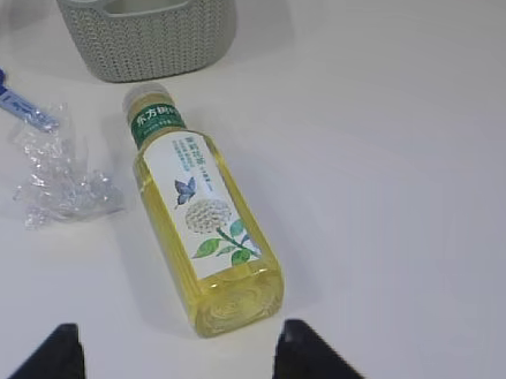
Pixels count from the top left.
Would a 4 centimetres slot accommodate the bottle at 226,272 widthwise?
No
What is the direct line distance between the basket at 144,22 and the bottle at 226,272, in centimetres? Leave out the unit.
24.1
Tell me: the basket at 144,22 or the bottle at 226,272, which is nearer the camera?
bottle
